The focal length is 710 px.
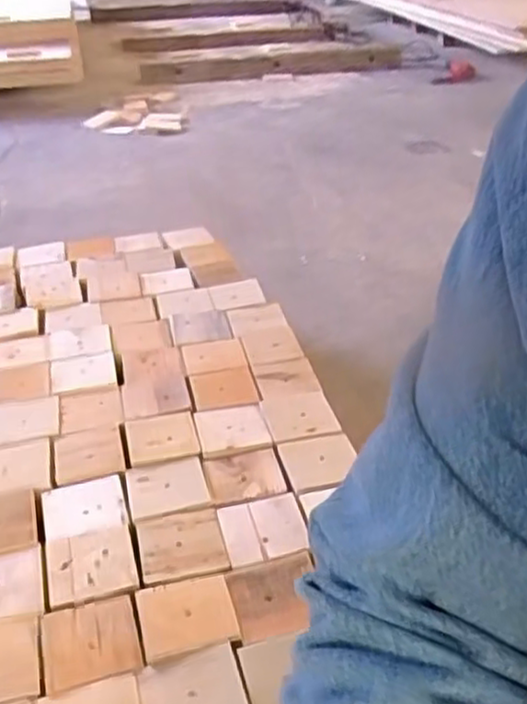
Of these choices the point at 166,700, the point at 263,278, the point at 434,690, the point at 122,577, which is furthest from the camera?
the point at 263,278

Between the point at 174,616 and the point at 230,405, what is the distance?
0.361 metres

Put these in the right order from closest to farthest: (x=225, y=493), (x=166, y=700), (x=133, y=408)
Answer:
1. (x=166, y=700)
2. (x=225, y=493)
3. (x=133, y=408)

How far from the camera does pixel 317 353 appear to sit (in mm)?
1424

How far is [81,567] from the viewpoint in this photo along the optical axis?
2.478 ft

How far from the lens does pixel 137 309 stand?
1232 mm

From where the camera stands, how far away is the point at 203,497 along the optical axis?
0.842m

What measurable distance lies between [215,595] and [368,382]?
719 mm

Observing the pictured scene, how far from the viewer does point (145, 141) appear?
109.39 inches

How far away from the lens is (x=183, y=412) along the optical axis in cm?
97.7

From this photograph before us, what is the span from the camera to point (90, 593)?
0.726 m

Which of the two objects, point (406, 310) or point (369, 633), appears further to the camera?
point (406, 310)

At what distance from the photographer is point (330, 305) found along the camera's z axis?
177.7 cm

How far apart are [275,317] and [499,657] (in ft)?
3.099

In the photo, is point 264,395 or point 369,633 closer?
point 369,633

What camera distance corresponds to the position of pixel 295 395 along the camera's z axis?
1.003 meters

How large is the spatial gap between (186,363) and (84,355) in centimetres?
16.1

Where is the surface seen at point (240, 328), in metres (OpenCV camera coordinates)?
(-0.036, -0.035, 1.164)

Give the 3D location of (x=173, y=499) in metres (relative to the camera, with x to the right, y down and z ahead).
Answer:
(-0.107, 0.176, 0.842)

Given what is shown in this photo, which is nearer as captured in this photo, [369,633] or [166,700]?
[369,633]

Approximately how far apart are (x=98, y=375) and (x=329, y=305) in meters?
0.825

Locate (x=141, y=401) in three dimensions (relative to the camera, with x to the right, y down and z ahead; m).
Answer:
(-0.171, 0.071, 1.004)

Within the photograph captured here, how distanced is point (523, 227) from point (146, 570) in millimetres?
633
